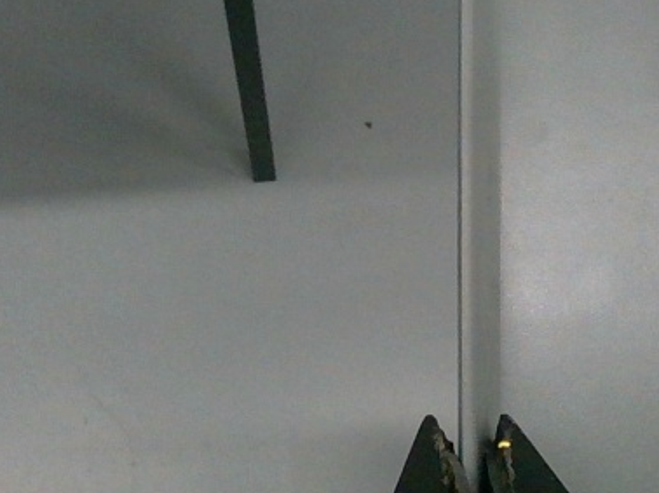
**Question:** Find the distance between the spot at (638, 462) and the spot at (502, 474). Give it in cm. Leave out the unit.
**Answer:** 3.5

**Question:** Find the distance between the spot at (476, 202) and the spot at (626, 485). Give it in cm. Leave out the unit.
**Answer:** 5.4

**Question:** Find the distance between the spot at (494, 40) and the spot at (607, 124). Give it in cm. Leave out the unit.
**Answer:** 2.6

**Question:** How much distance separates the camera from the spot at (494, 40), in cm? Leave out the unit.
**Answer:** 12.9

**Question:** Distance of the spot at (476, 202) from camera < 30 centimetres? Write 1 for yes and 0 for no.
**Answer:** 1

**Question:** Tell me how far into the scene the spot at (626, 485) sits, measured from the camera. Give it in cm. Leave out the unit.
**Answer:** 10.1

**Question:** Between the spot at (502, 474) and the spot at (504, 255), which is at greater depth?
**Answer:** spot at (504, 255)

